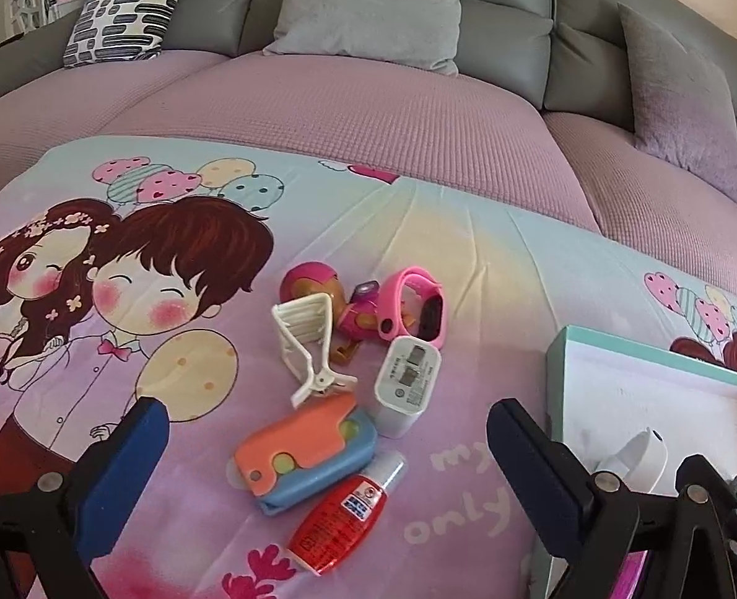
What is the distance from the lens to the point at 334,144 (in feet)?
1.381

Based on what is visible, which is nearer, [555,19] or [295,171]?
[295,171]

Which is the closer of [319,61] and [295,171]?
[295,171]

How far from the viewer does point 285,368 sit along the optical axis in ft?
0.716

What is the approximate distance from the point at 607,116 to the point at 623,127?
4.9cm

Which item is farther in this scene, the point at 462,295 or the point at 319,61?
the point at 319,61

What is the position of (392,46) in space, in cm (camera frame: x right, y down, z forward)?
(6.3, -50.2, 63.8)

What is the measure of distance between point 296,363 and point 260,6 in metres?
0.996

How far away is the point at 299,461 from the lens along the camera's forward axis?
168mm

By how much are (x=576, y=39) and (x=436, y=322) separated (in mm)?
920

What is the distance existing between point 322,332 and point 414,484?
95mm

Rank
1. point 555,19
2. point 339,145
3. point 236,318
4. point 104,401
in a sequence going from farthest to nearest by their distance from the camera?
point 555,19 → point 339,145 → point 236,318 → point 104,401

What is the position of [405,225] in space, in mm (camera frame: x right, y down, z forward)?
(31, -61, 311)

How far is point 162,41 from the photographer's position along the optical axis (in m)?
0.736

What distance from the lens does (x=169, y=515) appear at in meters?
0.149

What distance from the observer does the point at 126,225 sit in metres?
0.268

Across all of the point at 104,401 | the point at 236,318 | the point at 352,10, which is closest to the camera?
the point at 104,401

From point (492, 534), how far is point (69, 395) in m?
0.260

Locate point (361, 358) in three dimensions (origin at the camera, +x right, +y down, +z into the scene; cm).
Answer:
(-0.4, 3.6, 22.7)

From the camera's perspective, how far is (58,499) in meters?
0.051

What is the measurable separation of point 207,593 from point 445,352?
0.195 meters

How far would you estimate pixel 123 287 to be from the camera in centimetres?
23.2

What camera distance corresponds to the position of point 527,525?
0.559ft
